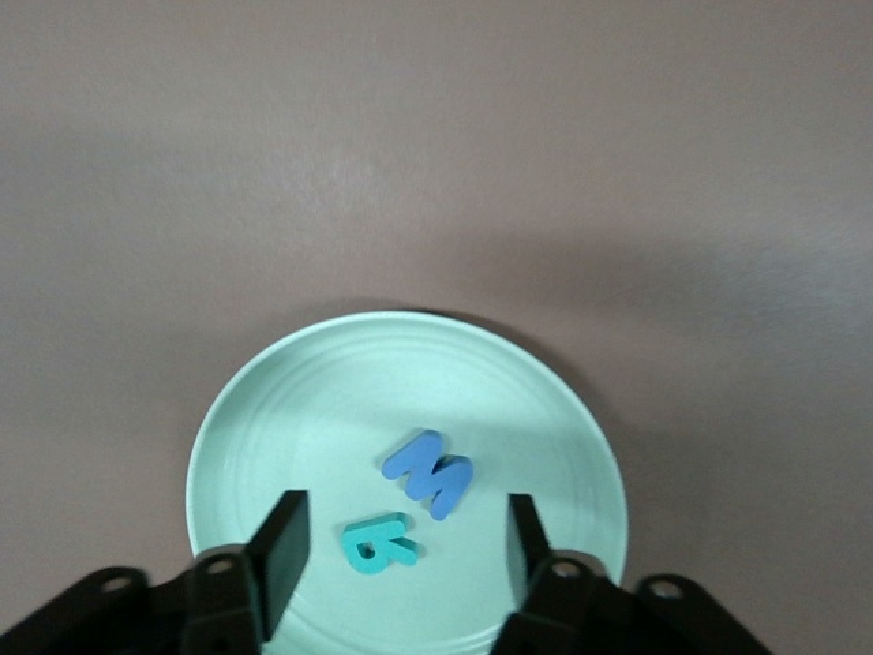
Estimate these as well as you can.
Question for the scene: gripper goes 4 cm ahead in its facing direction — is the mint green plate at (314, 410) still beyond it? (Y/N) Y
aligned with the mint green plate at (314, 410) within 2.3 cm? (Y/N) N
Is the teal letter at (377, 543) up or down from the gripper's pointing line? down
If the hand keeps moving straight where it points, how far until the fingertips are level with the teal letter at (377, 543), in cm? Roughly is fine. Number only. 9
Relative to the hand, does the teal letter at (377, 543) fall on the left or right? left
